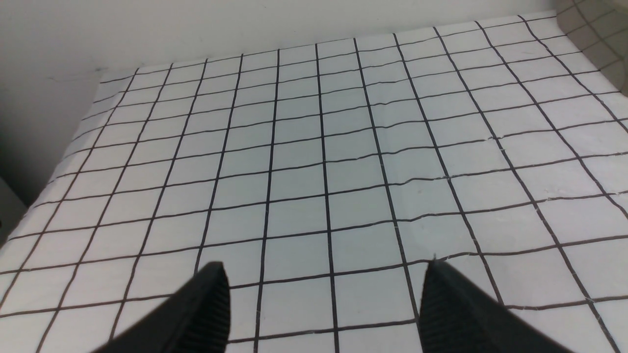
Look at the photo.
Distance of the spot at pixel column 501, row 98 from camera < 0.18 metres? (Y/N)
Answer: N
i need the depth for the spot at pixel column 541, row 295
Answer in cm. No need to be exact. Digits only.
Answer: 26
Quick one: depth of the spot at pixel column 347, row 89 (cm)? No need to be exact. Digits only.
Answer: 46
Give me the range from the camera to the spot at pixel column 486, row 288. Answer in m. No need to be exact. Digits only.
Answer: 0.27
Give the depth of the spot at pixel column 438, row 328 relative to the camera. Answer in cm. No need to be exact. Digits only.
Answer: 10
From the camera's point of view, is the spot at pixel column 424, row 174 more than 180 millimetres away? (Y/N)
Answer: Y
